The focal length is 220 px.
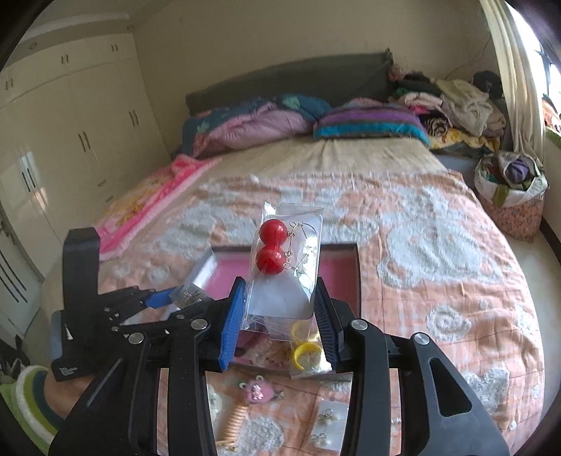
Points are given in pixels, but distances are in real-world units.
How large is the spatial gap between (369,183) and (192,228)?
541 mm

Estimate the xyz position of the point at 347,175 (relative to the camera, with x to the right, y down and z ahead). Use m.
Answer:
(0.219, -0.172, 0.650)

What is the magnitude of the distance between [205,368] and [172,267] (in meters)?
0.471

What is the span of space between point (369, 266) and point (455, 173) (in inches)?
19.43

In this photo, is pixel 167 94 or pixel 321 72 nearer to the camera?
pixel 321 72

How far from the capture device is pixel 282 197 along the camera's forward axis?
2.059ft

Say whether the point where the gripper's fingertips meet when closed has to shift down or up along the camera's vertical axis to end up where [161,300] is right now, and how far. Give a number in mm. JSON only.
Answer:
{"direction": "down", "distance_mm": 42}

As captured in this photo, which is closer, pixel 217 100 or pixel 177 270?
pixel 177 270

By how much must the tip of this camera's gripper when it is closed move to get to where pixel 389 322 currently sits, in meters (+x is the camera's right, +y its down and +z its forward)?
(0.154, 0.093, 0.125)

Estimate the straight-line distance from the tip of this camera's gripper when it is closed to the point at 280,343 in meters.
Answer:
0.161

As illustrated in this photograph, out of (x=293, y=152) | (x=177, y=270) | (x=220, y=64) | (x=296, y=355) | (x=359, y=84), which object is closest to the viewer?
(x=296, y=355)

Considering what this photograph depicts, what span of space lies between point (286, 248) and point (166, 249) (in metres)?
0.528

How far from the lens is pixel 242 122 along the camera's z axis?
1225 millimetres

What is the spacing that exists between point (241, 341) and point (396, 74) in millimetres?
2033

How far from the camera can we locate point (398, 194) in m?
0.514

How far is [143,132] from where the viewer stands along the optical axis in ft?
7.192

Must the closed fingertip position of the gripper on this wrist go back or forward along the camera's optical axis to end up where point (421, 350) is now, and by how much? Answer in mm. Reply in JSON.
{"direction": "back", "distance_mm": 74}

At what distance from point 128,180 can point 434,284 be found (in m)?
2.829

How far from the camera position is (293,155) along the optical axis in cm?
95.7

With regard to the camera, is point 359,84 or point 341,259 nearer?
point 341,259

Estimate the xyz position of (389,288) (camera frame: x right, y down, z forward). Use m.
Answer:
(0.175, 0.093, 0.301)

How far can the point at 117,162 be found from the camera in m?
1.899

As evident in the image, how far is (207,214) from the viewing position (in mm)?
648

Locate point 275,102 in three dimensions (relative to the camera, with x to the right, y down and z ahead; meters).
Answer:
(-0.020, -0.826, 1.227)

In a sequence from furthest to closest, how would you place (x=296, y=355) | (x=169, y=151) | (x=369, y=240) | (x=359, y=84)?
(x=169, y=151) → (x=359, y=84) → (x=369, y=240) → (x=296, y=355)

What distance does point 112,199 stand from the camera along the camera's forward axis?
6.211 ft

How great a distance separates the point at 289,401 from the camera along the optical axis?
20.4cm
